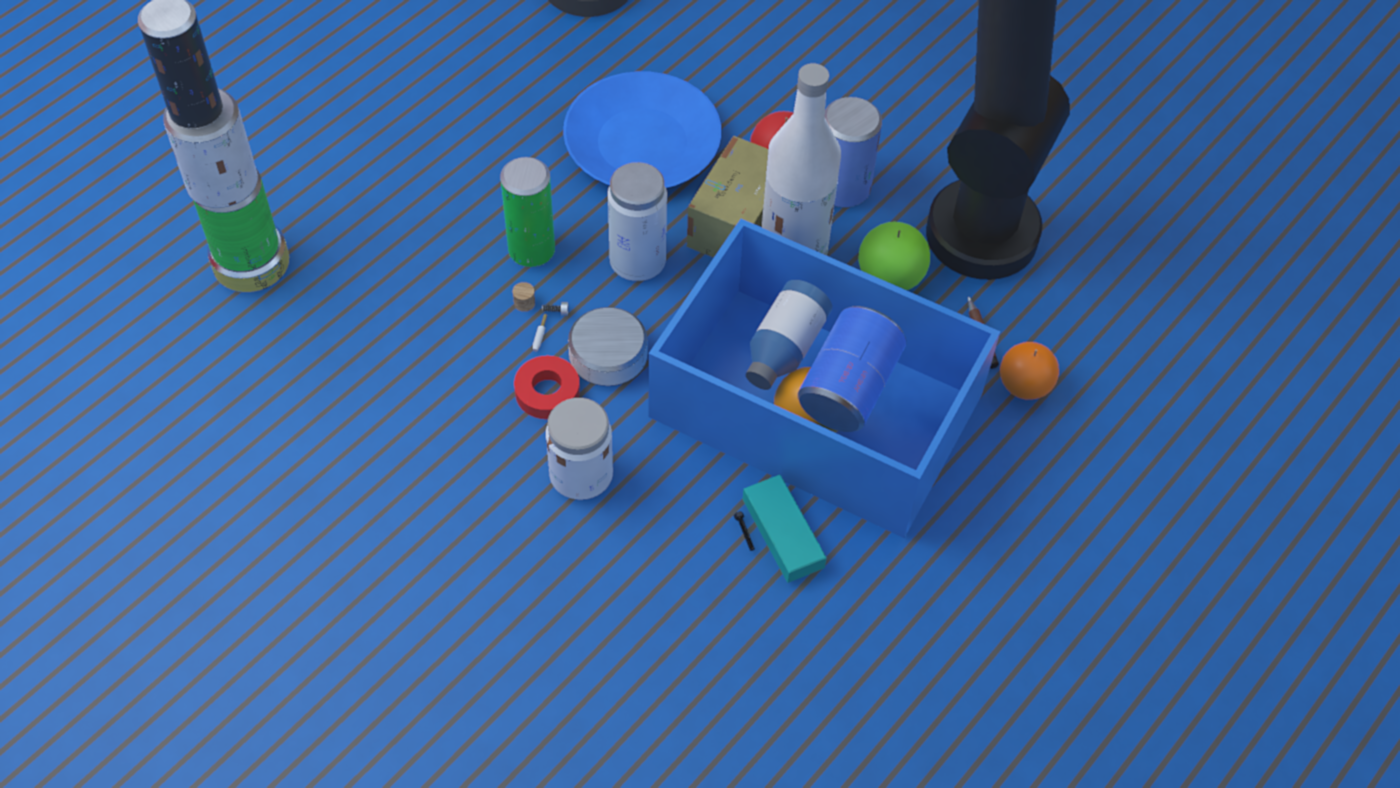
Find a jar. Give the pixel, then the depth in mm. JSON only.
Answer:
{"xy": [637, 221], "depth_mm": 1854}

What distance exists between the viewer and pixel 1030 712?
5.502ft

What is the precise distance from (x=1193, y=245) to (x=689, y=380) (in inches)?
25.52

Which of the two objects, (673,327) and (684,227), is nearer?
(673,327)

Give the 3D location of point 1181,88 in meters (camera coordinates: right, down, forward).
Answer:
(0.591, -0.375, 2.132)

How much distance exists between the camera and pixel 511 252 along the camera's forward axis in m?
1.95

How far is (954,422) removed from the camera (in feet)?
5.73

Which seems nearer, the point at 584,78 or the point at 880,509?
the point at 880,509

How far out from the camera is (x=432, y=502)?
1787 millimetres

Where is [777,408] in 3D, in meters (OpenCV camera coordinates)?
(0.077, 0.014, 1.718)

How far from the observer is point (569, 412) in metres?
1.73

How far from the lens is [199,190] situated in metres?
1.78

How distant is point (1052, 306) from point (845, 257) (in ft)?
0.78

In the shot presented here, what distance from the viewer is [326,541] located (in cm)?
175.9

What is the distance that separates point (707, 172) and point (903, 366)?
1.137 feet

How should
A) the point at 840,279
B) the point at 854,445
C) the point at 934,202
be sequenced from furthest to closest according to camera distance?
the point at 934,202 > the point at 840,279 > the point at 854,445

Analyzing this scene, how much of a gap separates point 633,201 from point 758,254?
0.15 m

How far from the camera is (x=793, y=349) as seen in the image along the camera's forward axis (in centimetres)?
177.9
